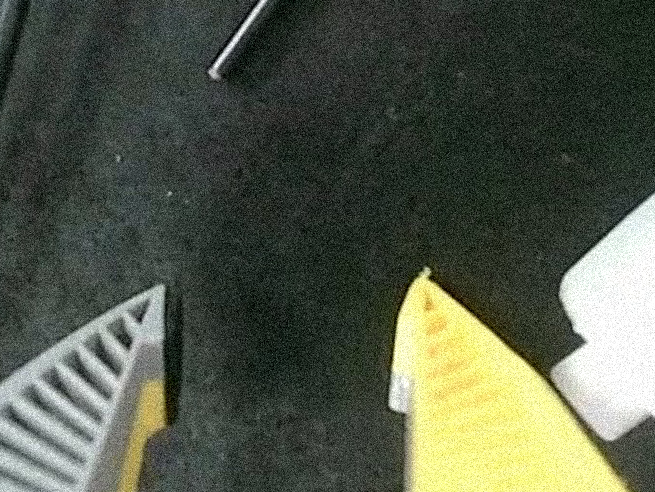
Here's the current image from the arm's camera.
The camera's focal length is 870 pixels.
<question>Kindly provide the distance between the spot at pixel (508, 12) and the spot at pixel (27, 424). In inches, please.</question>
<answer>3.3 in</answer>
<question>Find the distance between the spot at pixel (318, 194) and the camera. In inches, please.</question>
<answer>5.1 in</answer>
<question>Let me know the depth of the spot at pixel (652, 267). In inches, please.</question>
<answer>4.6 in</answer>
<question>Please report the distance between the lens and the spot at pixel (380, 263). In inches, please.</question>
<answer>5.1 in</answer>
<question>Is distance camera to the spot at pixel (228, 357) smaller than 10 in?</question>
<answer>yes</answer>
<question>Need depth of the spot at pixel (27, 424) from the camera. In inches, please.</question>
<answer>3.8 in</answer>
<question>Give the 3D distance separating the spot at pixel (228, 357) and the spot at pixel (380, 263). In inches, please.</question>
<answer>1.1 in</answer>
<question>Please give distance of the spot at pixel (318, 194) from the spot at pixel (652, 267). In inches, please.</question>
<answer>1.8 in</answer>
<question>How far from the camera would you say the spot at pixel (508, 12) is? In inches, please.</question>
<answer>4.8 in</answer>
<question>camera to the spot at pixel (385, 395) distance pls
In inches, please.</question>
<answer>5.3 in</answer>
